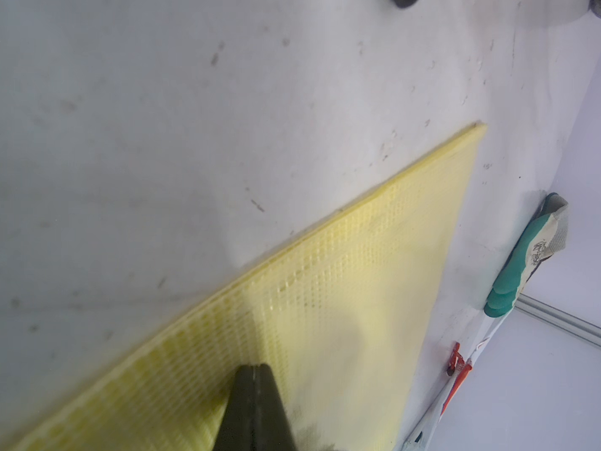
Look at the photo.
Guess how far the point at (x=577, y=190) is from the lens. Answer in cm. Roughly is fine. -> Approximately 54 cm.
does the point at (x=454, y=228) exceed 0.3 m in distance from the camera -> No.
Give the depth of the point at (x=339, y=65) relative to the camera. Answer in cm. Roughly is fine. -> Approximately 8 cm.
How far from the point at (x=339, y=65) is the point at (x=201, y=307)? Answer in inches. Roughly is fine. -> Approximately 3 in.
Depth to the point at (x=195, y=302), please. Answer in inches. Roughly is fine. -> Approximately 3 in.
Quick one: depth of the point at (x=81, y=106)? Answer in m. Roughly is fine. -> Approximately 0.04 m.
